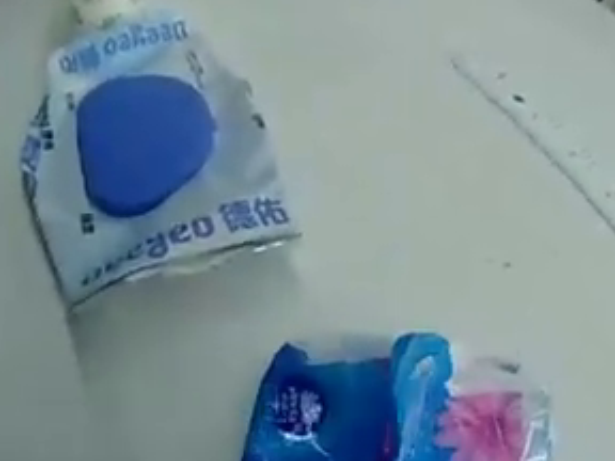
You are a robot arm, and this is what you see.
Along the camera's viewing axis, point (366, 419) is 125 mm out.
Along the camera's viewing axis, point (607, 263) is 226 mm out.
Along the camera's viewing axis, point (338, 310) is 187 mm out.
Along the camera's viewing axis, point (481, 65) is 355 mm out.
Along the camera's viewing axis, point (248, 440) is 143 mm out.
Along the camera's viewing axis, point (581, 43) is 475 mm out.
